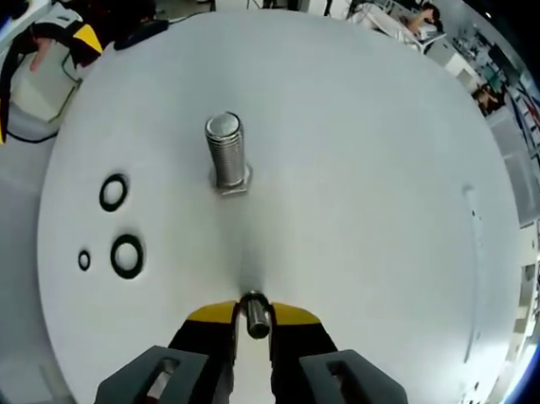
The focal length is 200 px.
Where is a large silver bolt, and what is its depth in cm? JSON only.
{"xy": [225, 153], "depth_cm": 10.0}
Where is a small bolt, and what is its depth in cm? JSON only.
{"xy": [257, 316], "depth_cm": 10.4}
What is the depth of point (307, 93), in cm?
17.9
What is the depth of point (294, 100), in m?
0.176
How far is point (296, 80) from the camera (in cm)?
18.4
